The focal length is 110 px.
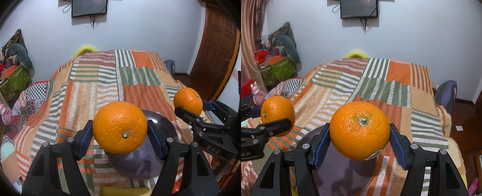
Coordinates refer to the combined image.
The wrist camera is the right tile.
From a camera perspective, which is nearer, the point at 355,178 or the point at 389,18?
the point at 355,178

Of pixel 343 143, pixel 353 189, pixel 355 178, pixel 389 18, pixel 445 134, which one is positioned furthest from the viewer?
pixel 389 18

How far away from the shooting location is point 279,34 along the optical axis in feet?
3.081

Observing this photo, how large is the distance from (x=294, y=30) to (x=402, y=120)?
164.3 centimetres

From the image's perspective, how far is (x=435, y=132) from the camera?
0.820 ft

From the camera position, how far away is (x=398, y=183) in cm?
14.8

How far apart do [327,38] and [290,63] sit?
0.667m

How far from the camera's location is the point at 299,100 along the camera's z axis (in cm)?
33.4

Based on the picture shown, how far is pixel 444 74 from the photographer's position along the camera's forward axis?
1.041 metres

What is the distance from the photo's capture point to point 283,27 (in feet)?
3.016

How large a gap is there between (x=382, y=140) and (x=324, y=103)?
0.310m

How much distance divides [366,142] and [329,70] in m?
0.429

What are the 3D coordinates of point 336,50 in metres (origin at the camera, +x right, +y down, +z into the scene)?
(-0.304, -0.584, 1.173)

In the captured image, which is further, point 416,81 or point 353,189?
point 416,81

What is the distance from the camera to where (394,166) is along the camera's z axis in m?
0.182

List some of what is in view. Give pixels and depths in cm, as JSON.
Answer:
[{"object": "green box", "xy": [277, 71], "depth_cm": 101.4}]

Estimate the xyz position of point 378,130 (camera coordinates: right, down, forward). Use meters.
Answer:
(0.015, 0.029, 0.090)

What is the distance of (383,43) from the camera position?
1.033 metres
